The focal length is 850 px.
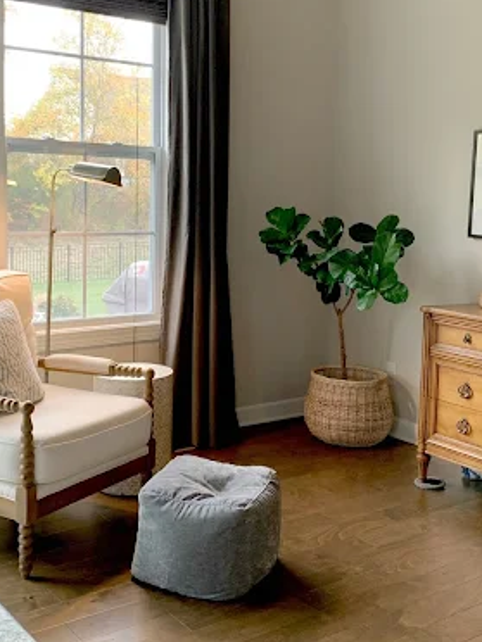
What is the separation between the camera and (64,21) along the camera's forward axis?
12.7 ft

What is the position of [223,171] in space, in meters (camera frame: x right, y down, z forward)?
(-0.09, -0.76, 4.26)

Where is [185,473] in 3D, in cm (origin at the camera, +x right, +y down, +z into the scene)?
(-19, 51, 291)

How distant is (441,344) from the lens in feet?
12.1

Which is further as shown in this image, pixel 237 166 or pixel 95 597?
pixel 237 166

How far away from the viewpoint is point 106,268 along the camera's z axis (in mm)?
4174

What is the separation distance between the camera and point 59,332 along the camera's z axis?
13.1 feet

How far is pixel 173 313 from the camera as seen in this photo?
420 centimetres

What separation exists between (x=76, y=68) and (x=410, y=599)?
2734mm

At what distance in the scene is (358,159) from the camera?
473 cm

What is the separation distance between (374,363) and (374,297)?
0.76m

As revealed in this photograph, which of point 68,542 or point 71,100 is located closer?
point 68,542

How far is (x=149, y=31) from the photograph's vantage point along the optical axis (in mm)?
4161

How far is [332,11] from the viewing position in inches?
187

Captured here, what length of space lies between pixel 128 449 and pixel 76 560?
42cm

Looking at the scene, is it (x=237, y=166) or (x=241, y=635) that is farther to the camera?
(x=237, y=166)

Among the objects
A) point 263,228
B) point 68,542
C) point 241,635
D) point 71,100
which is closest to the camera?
point 241,635

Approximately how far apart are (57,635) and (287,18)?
3.38 metres

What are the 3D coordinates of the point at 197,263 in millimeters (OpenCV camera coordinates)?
(-214, -288, 4203)

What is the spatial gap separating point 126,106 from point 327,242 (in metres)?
1.21

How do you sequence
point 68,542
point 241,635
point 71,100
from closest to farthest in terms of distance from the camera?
point 241,635 < point 68,542 < point 71,100

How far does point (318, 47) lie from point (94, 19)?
1376 mm

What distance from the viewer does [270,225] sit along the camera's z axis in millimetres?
4679
